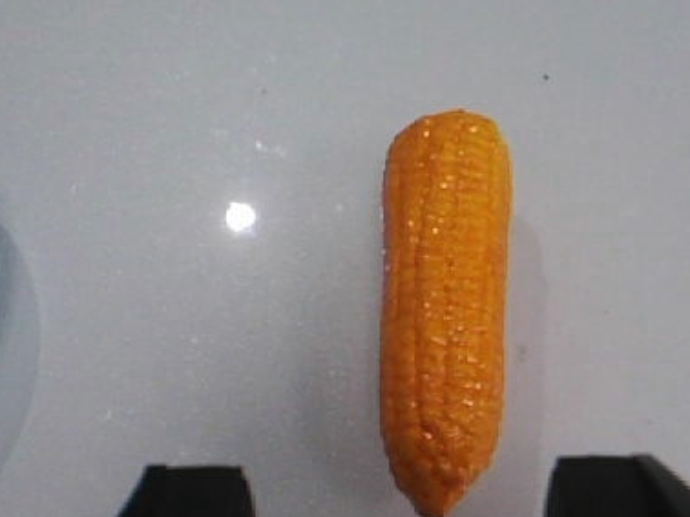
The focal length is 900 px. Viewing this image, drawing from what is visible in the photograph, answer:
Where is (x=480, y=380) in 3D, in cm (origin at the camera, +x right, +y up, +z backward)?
(3.9, -3.5, -25.5)

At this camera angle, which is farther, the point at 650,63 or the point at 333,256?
the point at 650,63

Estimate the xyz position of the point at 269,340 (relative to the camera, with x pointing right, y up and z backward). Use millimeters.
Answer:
(-27, -29, -318)

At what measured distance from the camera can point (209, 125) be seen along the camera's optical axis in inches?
14.35

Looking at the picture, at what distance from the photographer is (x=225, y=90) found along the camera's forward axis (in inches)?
14.62

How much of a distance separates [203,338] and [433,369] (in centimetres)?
10.1

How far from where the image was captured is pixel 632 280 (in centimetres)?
31.2

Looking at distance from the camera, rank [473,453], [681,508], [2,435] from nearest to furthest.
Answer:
[681,508] < [473,453] < [2,435]

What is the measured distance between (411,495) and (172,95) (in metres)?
0.200

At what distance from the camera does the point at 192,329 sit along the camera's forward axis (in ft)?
1.061

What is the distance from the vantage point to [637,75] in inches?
13.84

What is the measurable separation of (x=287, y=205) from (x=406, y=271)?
3.41 inches

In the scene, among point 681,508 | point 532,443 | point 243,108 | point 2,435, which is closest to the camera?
point 681,508

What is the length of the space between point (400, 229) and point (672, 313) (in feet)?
0.338

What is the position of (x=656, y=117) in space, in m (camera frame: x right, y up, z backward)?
(0.119, 0.054, -0.342)

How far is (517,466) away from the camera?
0.287 metres

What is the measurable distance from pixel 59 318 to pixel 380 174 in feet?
0.426

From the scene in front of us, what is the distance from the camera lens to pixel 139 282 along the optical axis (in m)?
0.334

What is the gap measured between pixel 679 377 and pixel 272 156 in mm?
171

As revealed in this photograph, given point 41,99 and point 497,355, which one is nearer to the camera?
point 497,355

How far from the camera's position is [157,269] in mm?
336

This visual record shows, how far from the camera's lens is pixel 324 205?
1.118ft

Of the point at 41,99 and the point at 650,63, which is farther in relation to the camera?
the point at 41,99
